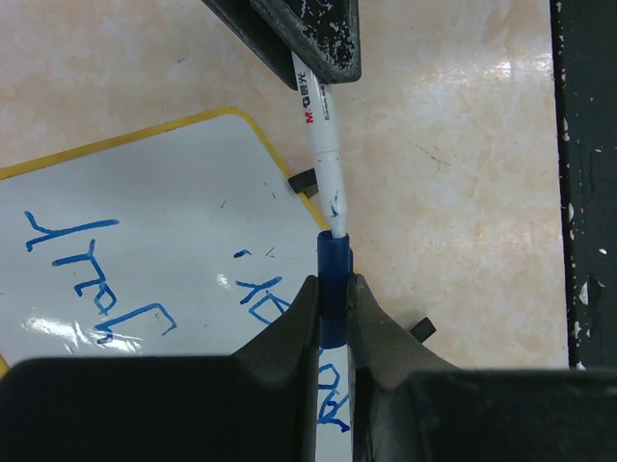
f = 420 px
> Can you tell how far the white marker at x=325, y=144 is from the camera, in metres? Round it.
0.13 metres.
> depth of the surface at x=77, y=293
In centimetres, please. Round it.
22 centimetres.
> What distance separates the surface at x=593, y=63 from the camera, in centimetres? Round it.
30 centimetres.
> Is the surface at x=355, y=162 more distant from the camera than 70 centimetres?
Nope.
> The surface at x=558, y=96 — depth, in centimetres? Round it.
31 centimetres.
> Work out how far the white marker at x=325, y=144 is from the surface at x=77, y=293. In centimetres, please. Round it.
17 centimetres.
